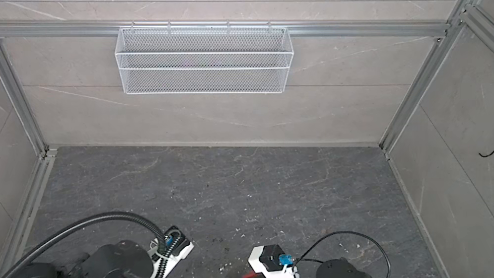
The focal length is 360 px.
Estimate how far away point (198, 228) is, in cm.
102.9
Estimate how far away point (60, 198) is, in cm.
109.4
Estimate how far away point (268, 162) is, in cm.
119.1
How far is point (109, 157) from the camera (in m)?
1.202
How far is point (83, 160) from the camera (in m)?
1.198
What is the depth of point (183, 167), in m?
1.176
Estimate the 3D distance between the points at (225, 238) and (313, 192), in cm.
32.1
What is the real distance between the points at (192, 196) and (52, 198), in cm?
42.3
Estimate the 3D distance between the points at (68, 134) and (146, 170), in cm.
30.5
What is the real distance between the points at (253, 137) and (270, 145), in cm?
6.3
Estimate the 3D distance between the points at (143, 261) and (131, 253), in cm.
1.8
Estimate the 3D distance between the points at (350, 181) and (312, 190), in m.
0.138
